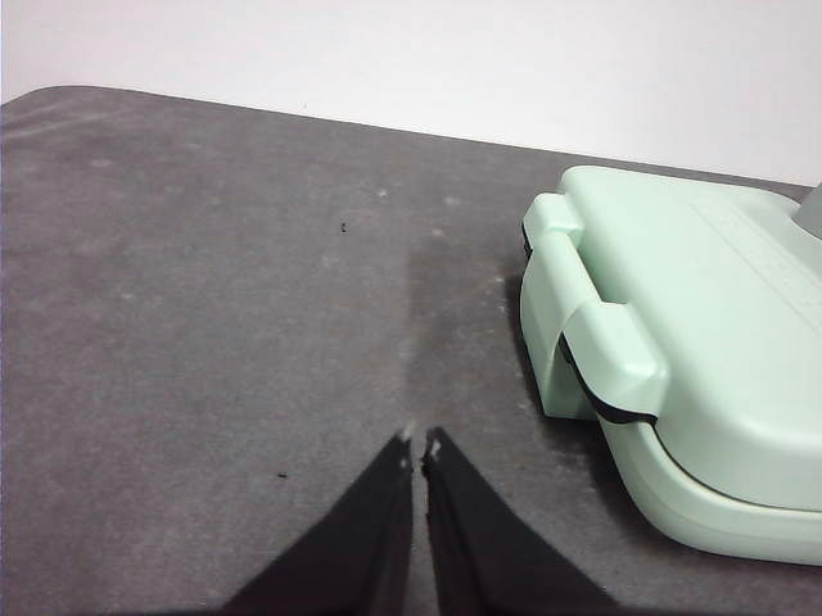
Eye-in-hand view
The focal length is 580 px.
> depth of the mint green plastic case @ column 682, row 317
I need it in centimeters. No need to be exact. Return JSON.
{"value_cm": 24}
